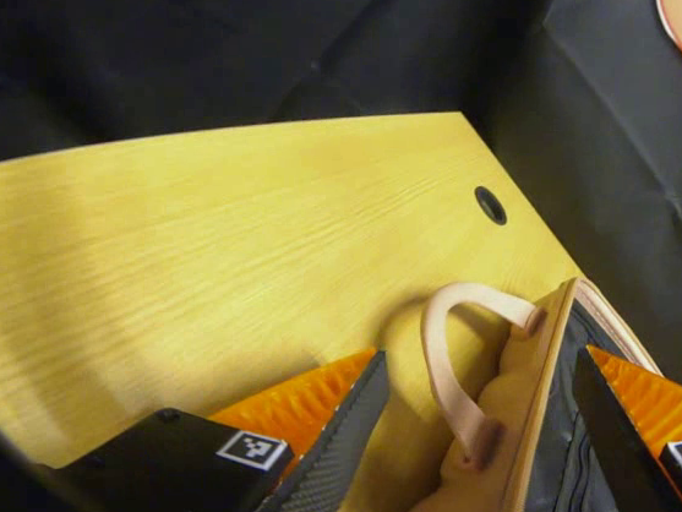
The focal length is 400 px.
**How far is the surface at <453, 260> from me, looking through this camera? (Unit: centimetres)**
The surface at <453, 260> sits about 28.4 cm away.

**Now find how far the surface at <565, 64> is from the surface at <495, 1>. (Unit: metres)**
The distance is about 0.147 m.

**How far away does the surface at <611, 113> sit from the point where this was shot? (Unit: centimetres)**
About 36.7 cm.

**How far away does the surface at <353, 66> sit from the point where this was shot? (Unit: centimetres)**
54.0 cm or so.

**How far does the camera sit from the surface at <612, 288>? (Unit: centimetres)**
About 47.3 cm.

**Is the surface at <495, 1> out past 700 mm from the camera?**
Nope.

